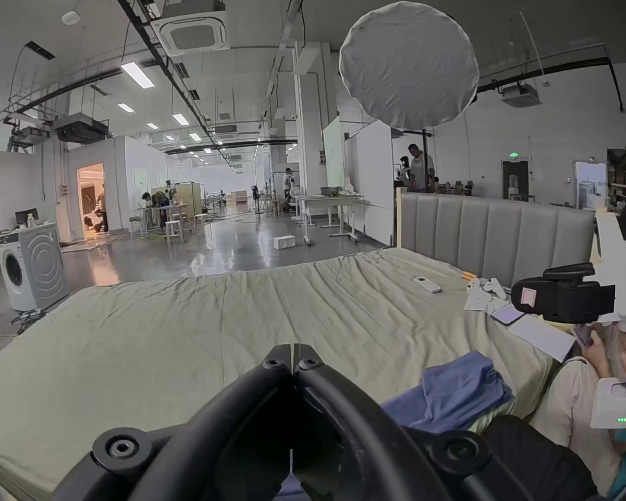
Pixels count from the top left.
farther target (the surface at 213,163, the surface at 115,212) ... The surface at 213,163.
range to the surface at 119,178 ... 540 centimetres.
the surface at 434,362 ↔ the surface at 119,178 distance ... 796 centimetres.
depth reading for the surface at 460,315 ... 71 centimetres.
